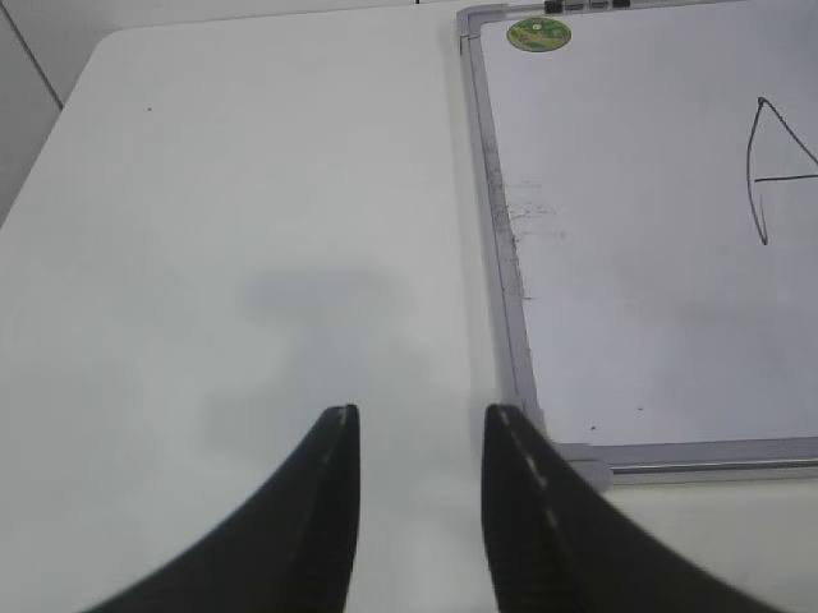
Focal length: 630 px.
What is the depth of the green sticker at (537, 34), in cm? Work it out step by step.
True span: about 5.3 cm
Endpoints: (508, 34), (570, 34)
Span in pixels = 570 - 508 = 62 px
Depth = focal length * true span / span in pixels = 630 * 5.3 / 62 = 53.9 cm
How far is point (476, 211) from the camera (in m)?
0.432
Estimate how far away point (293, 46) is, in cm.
58.5
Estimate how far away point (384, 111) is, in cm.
51.2
